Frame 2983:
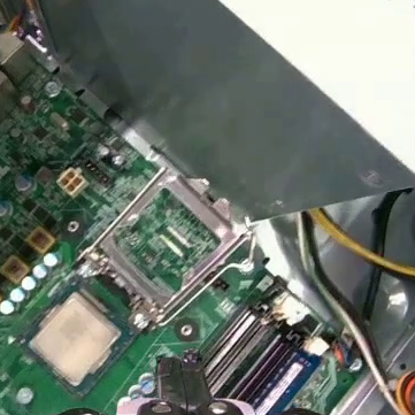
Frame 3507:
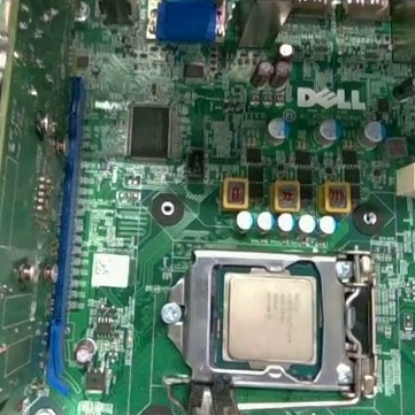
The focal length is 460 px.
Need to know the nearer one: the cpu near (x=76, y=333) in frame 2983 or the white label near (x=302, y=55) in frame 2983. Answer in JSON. {"result": "white label"}
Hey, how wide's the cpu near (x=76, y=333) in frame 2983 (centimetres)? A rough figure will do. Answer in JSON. {"result_cm": 3}
